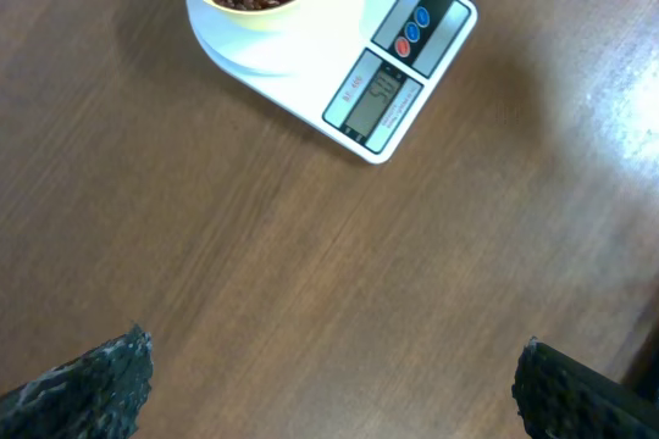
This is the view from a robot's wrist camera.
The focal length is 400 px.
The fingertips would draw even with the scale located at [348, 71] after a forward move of 26.1cm.
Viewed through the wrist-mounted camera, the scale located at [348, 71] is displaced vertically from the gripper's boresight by 4.0cm up.
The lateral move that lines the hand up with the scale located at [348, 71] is 0.7cm to the right.
